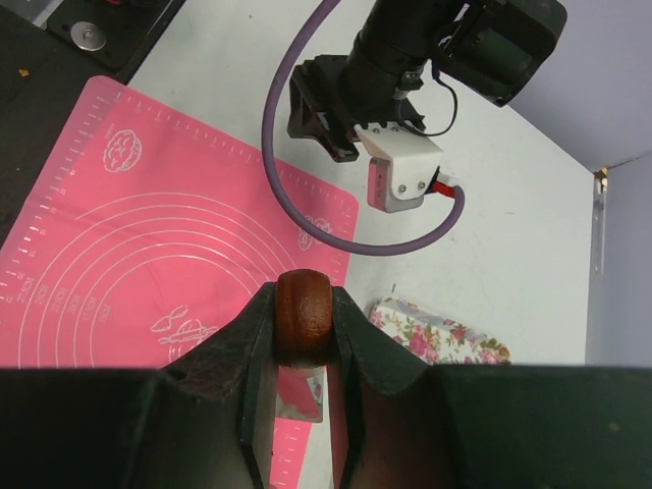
> What's the additional depth of the spot at pixel (x=492, y=280) compared with the spot at pixel (x=172, y=350) in inches? No need to be exact. Digits only.
9
> Need depth of the spot at pixel (x=622, y=318) from the camera. Give it in inches. No need to be exact. Digits only.
27
> Assess if the spot at pixel (x=301, y=449) is at a larger distance from the camera than the spot at pixel (x=261, y=87).
No
